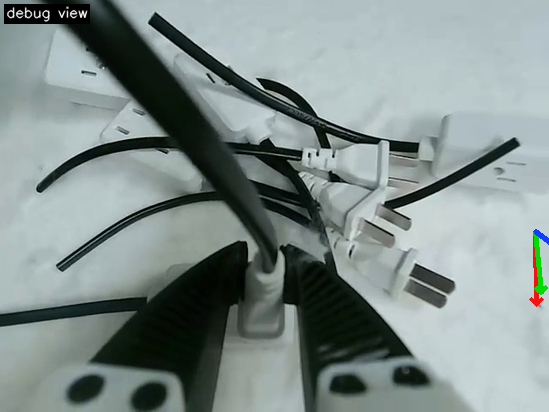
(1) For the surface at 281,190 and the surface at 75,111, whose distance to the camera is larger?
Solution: surface at 75,111
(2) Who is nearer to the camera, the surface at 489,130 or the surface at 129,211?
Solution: surface at 489,130
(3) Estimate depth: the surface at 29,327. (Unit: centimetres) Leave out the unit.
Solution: 16.0
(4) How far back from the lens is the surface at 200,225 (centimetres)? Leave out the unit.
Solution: 17.7
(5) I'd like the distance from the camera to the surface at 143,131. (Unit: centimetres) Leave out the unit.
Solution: 18.1
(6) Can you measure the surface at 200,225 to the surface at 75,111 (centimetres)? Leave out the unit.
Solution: 9.9
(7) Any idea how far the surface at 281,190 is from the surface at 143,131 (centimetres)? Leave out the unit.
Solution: 7.0
